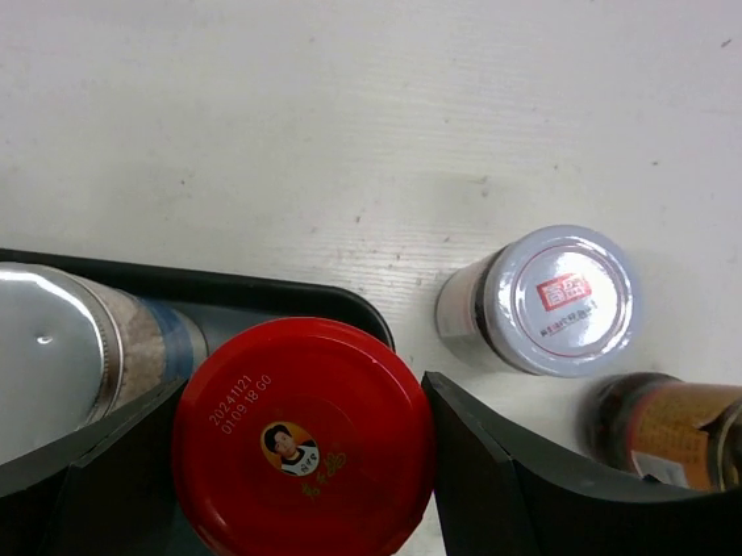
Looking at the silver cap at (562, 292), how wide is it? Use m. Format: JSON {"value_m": 0.062}
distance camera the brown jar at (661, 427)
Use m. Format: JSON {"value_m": 0.231}
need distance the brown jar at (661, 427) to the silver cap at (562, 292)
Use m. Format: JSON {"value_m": 0.088}
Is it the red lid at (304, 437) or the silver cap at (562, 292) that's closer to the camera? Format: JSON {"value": "red lid"}
